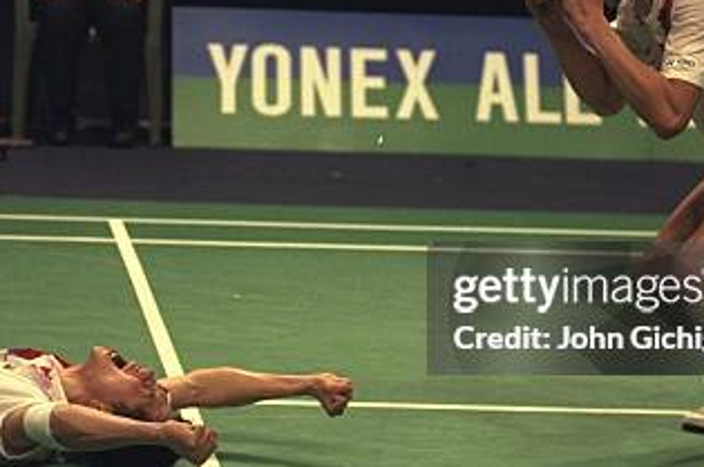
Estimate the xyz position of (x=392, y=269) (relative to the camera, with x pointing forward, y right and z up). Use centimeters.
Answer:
(1074, 16, -14)

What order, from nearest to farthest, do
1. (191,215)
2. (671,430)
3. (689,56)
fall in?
(689,56), (671,430), (191,215)

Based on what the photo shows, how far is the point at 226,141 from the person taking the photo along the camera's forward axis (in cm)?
1363

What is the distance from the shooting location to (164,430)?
671 centimetres

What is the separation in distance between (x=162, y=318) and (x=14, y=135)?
4332 millimetres

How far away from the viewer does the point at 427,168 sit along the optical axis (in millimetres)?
13560

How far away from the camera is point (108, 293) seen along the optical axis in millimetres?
9949

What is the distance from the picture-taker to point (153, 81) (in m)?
13.9

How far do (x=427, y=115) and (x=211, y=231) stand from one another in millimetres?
2614

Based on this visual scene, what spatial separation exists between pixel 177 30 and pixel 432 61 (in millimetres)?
1290

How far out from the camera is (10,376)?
7272 millimetres

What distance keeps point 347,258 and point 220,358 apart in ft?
6.90

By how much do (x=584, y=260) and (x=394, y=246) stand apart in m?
0.83

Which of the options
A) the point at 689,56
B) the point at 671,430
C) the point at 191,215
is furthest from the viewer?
the point at 191,215

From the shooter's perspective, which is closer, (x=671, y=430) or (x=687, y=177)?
(x=671, y=430)

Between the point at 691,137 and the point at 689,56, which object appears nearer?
the point at 689,56

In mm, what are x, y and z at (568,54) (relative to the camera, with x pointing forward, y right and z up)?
(7309, 580, 478)

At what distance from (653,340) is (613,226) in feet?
10.3

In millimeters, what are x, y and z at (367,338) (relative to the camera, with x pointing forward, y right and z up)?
(9376, 53, -360)

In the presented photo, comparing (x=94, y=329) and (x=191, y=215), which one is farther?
(x=191, y=215)

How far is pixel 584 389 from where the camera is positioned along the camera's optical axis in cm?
877

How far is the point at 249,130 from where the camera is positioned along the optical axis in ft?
44.8

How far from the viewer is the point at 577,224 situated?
12062 mm
